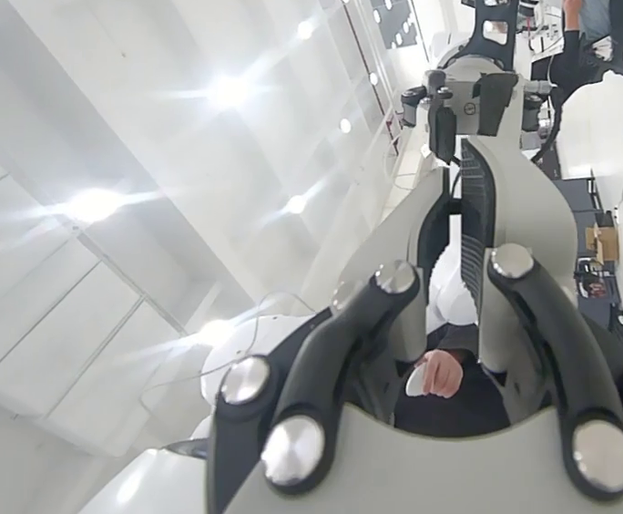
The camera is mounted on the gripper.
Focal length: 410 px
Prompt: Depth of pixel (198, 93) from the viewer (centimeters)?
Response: 463

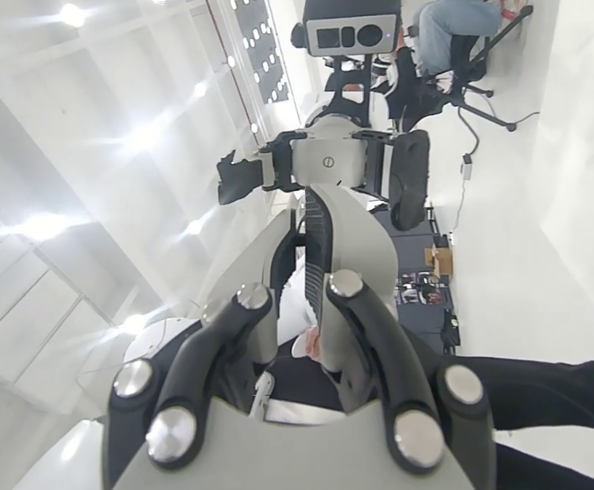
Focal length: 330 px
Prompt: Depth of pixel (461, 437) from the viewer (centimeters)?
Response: 7

